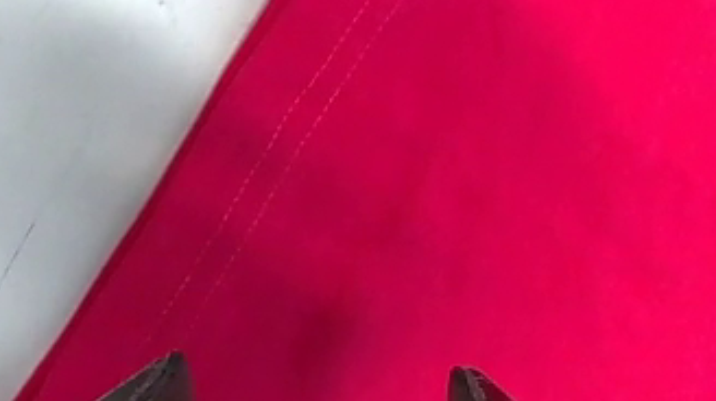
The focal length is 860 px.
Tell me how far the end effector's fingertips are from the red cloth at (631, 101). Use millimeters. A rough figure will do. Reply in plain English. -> From the fingertips, the distance to the red cloth at (631, 101) comes to 125 mm.
